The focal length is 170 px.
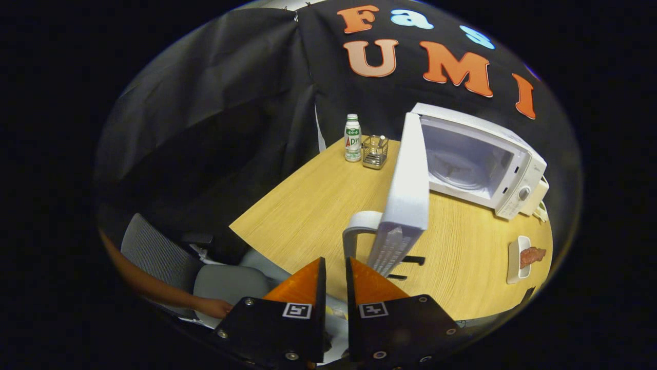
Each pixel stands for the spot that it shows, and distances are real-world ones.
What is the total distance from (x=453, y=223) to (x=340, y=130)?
921 mm

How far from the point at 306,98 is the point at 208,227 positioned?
0.98 metres

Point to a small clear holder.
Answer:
(375,152)

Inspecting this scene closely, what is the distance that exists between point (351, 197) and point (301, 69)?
875mm

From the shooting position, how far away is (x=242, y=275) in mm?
531

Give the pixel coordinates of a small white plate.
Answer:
(513, 261)

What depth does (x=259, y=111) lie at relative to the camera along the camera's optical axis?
0.68 metres

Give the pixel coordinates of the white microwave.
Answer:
(493, 169)

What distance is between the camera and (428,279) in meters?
0.26

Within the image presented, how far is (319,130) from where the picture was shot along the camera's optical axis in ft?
3.52

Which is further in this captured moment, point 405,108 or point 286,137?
point 286,137

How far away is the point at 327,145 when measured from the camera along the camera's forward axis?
118.5 centimetres

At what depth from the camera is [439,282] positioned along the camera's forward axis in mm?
244

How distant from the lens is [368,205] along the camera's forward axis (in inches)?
17.81

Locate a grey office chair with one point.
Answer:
(169,261)

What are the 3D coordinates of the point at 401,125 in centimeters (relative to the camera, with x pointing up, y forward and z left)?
(41.4, 79.3, -36.7)

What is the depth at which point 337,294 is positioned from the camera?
26.7cm

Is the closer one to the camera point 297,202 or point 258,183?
point 297,202

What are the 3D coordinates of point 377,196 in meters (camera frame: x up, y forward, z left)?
(-0.015, 0.477, -0.127)

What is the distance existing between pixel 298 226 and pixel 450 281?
1.324 ft

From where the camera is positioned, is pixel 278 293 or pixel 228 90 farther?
pixel 228 90

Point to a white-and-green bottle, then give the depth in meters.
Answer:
(352, 138), 0.572 meters

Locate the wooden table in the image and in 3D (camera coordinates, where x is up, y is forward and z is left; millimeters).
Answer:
(307, 205), at (-46, 480, 74)
